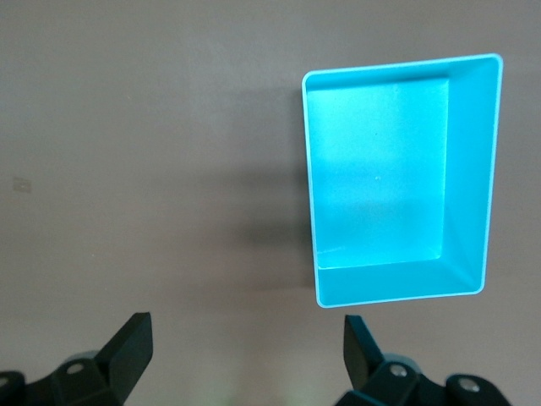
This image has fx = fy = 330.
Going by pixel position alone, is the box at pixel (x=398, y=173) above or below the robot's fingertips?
above
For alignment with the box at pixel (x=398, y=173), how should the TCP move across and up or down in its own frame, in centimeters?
right: 21.5 and up: 6.6
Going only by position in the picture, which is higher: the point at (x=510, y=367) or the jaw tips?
the jaw tips
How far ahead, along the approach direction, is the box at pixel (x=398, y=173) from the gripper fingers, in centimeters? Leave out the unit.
36.4
